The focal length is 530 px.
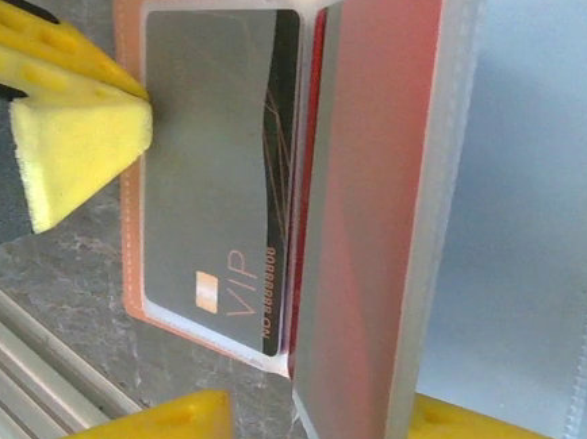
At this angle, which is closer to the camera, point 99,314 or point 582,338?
point 582,338

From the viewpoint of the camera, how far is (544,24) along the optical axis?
0.09 meters

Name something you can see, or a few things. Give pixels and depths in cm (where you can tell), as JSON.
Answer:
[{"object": "raised clear leaf", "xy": [375, 195]}, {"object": "pocketed black card", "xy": [213, 154], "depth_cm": 14.3}]

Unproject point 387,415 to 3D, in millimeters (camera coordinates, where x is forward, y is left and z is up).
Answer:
(81, -14, -30)

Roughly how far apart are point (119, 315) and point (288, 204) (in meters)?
0.11

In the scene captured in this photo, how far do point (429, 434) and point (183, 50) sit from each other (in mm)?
114

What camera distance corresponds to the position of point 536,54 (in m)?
0.10

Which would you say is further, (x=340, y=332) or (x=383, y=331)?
(x=340, y=332)

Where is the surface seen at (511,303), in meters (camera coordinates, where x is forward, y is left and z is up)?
(0.113, -0.047, -0.018)

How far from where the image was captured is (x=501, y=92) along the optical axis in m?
0.10

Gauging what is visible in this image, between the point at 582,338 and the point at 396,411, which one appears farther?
the point at 582,338

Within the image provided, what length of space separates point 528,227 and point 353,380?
0.157 ft

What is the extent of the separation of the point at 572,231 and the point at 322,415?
0.06 m

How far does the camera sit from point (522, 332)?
11.2 centimetres

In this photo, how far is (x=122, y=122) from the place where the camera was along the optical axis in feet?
0.44

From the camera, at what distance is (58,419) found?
0.851 feet

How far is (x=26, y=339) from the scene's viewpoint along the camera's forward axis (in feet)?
0.85

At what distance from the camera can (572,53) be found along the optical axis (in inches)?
3.66
